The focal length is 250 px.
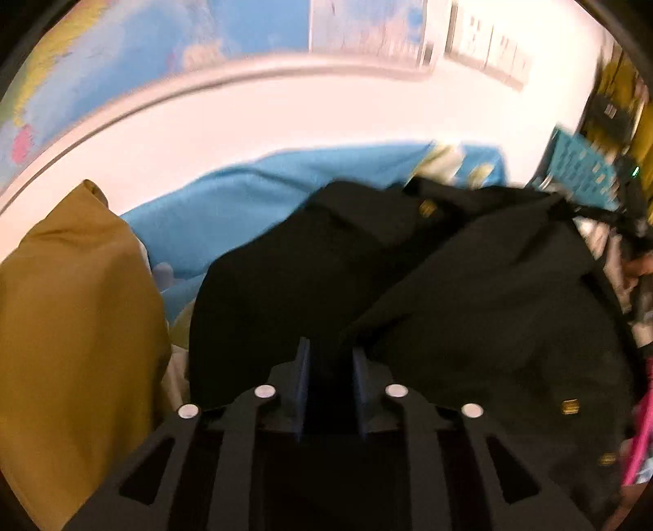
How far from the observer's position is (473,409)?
6.3 centimetres

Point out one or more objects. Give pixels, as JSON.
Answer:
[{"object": "black coat", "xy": [469, 294]}, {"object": "olive-mustard garment", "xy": [78, 327]}]

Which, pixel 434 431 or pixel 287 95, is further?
pixel 287 95

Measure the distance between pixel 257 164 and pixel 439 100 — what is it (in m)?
0.25

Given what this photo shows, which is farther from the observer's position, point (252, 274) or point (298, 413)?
point (252, 274)

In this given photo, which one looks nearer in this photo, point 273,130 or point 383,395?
point 383,395

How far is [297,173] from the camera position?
0.794 feet

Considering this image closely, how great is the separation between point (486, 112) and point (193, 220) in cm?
45.4

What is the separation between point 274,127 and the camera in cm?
21.1

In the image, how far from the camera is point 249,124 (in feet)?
0.66

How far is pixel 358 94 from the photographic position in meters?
0.21

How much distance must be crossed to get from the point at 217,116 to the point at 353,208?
0.524 feet

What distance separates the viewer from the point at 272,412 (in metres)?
0.07

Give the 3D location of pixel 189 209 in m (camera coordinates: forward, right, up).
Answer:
(0.215, -0.136, 0.071)

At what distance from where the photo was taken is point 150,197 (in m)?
0.20

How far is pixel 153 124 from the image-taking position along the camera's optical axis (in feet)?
0.54

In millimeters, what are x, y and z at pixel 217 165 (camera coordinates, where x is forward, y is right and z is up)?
(214, -109, 115)

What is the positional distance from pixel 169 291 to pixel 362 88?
280 mm
